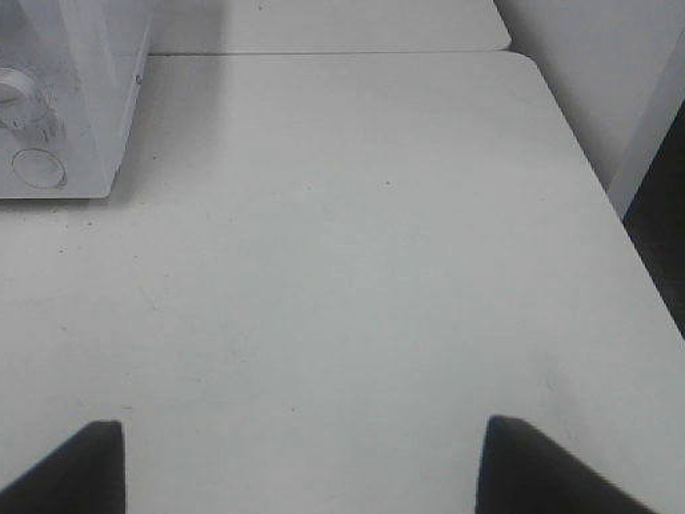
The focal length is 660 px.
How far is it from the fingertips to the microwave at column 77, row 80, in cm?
39.5 cm
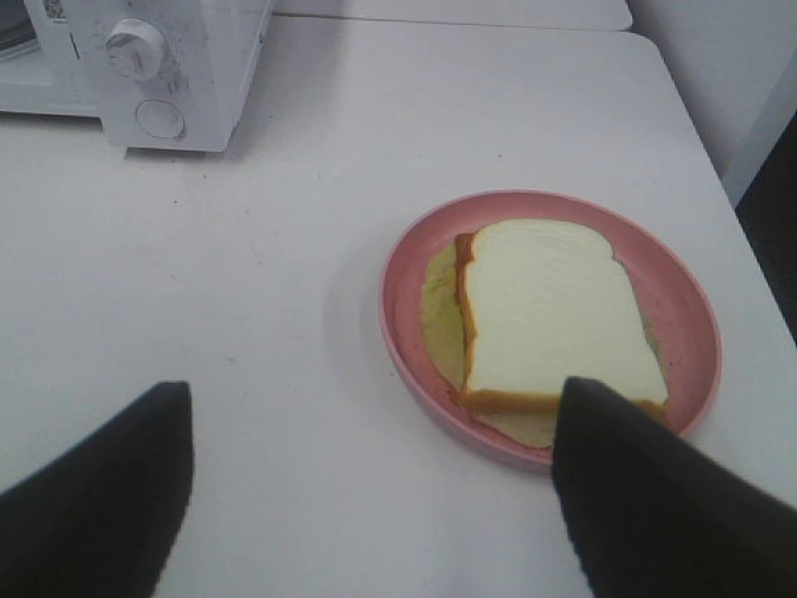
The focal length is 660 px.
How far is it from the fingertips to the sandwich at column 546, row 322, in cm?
27.5 cm
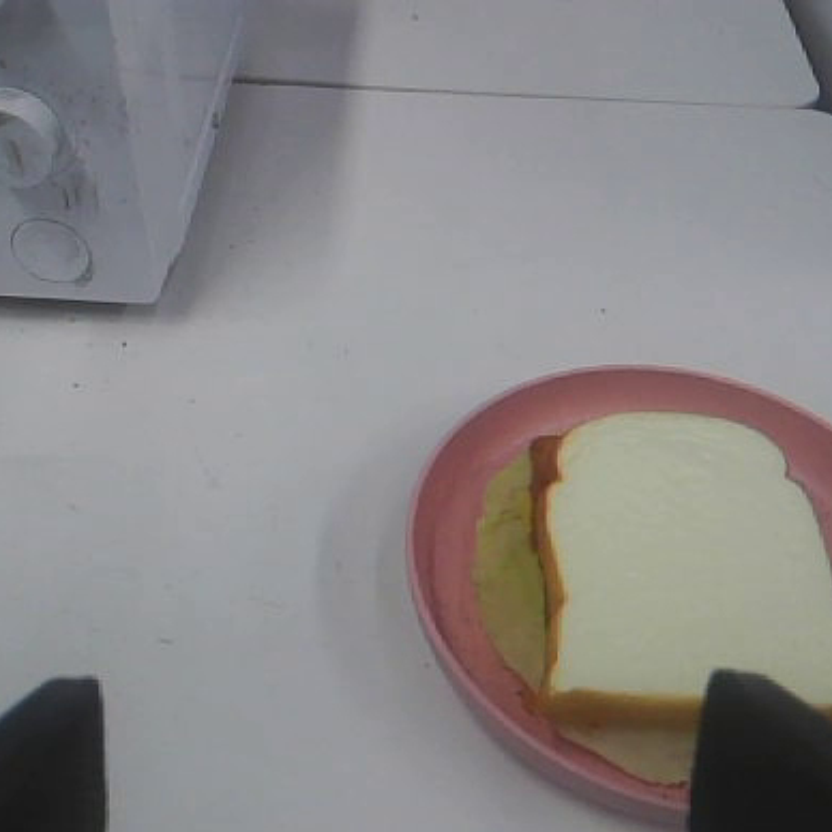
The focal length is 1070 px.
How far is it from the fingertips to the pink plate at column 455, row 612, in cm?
29.1 cm
